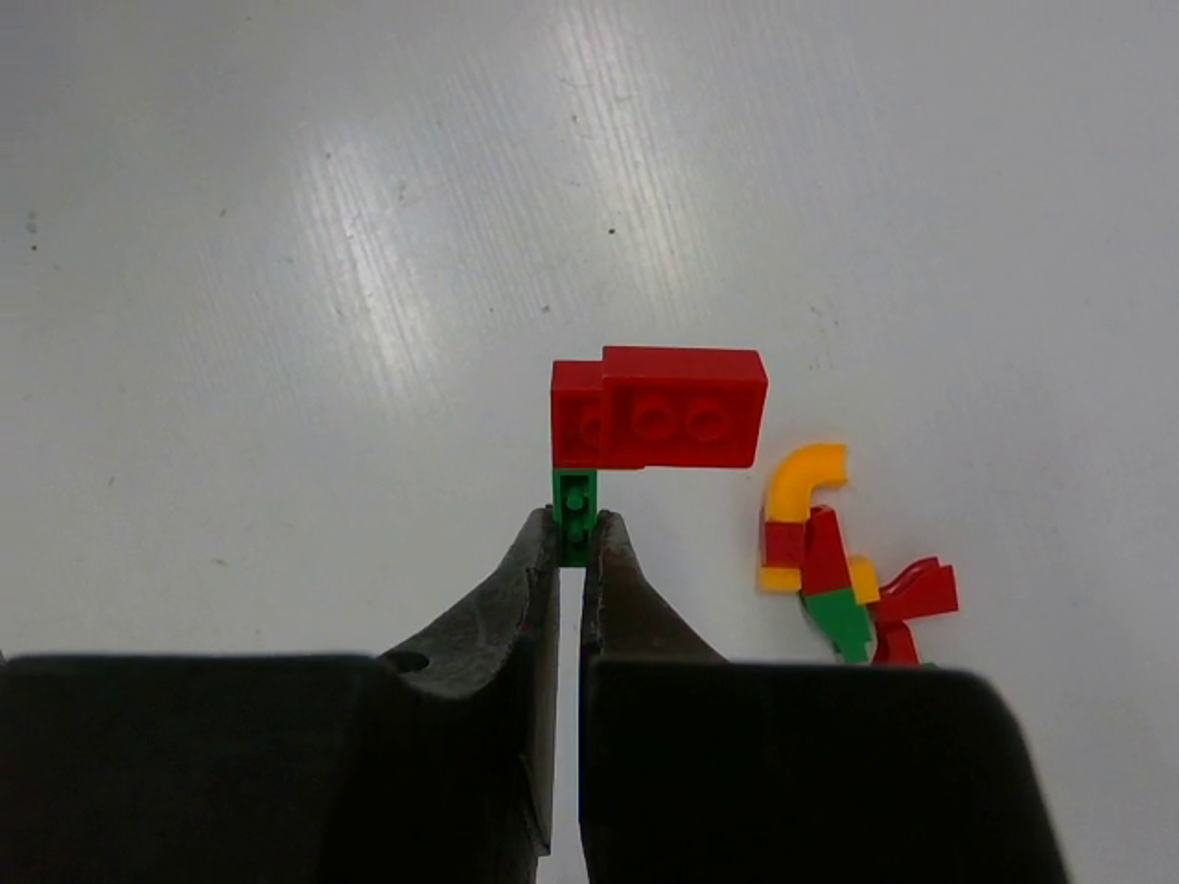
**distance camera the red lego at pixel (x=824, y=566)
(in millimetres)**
~287 millimetres

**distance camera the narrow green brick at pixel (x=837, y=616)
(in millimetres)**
~288 millimetres

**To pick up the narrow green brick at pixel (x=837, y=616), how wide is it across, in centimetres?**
~1.9 centimetres

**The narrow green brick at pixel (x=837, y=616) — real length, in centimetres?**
~3.0 centimetres

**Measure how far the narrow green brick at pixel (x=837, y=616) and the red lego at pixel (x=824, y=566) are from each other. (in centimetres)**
~2.1 centimetres

